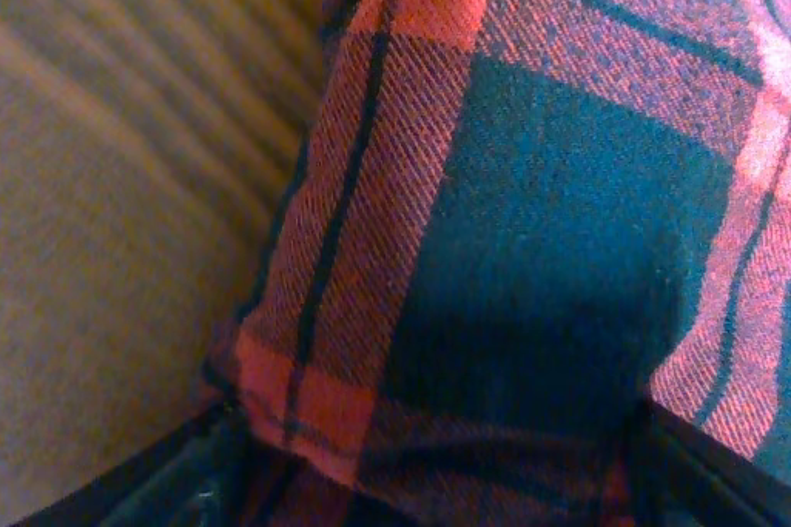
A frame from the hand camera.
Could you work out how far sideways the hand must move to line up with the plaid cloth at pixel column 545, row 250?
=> 2.0 cm to the right.
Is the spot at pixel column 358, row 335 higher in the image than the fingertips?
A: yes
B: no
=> A
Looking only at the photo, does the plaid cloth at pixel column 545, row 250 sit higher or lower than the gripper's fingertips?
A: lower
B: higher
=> B
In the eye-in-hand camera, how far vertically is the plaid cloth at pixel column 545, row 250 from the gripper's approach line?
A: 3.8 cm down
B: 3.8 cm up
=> B
